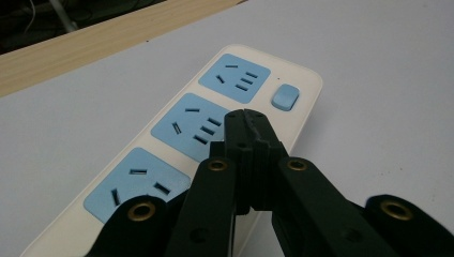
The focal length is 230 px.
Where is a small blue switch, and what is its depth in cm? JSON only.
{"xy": [286, 95], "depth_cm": 13.2}
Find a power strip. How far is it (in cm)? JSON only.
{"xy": [246, 79], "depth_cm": 14.1}
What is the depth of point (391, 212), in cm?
5.9
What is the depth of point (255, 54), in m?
0.156
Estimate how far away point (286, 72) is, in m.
0.146
